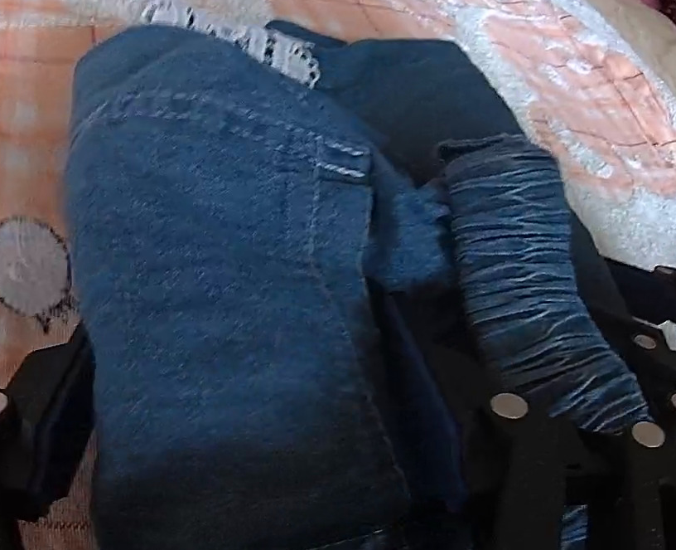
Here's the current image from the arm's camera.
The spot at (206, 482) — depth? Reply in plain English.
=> The spot at (206, 482) lies at roughly 73 millimeters from the camera.
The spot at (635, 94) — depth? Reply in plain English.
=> The spot at (635, 94) lies at roughly 365 millimeters from the camera.
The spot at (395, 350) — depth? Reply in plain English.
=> The spot at (395, 350) lies at roughly 102 millimeters from the camera.
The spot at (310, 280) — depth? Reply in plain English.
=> The spot at (310, 280) lies at roughly 103 millimeters from the camera.
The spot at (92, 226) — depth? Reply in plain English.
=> The spot at (92, 226) lies at roughly 91 millimeters from the camera.
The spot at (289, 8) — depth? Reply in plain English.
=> The spot at (289, 8) lies at roughly 237 millimeters from the camera.
